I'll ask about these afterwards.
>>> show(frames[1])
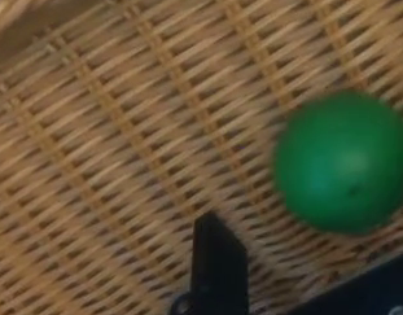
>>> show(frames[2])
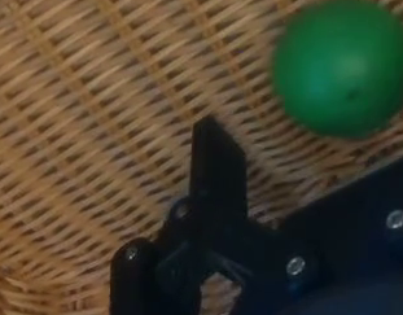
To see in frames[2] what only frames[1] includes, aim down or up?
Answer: up
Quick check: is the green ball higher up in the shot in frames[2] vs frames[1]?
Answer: yes
